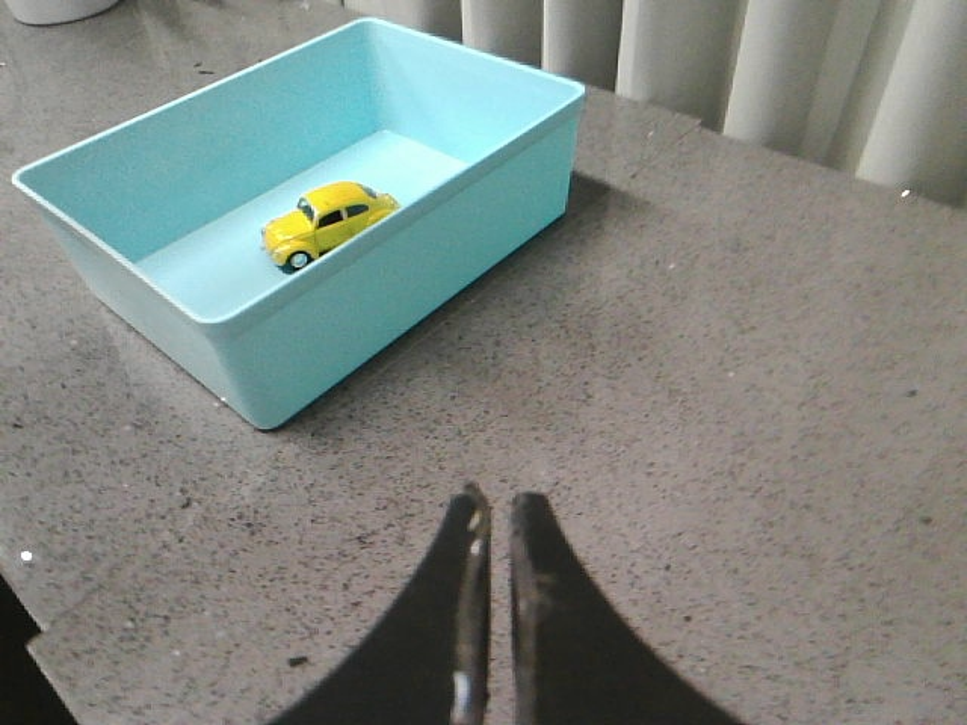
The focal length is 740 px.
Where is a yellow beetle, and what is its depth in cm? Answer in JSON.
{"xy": [334, 212], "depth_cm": 54.7}
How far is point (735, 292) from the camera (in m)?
0.521
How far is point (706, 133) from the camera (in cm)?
67.8
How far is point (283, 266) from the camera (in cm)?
55.2
